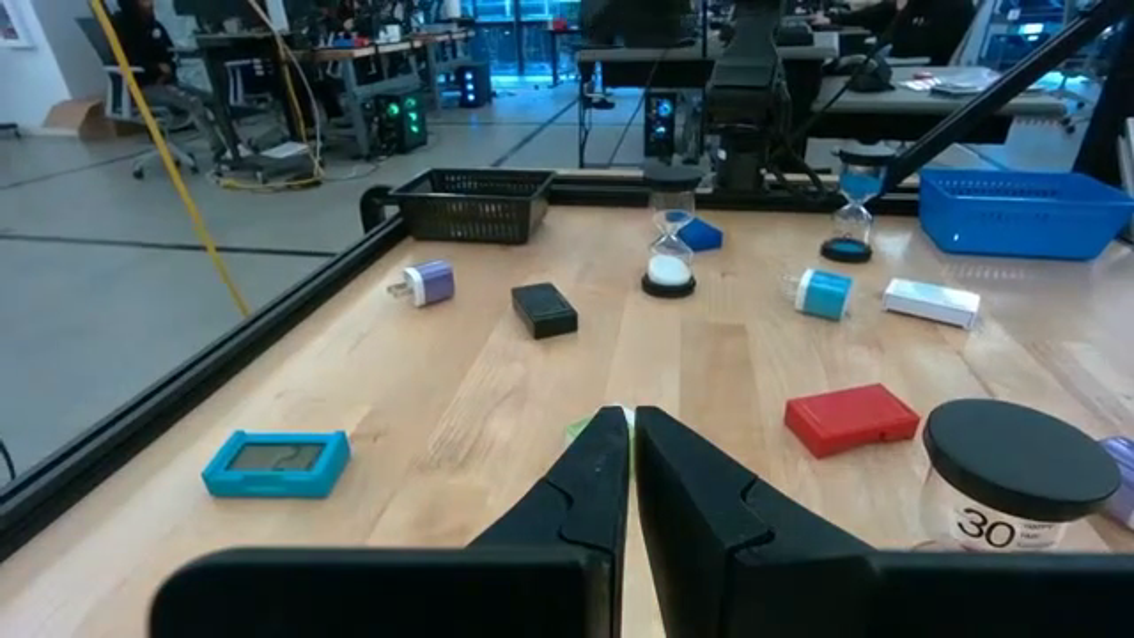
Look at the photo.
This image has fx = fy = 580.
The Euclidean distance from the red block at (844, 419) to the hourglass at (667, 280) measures 0.202 m.
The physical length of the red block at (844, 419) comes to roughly 0.066 m.
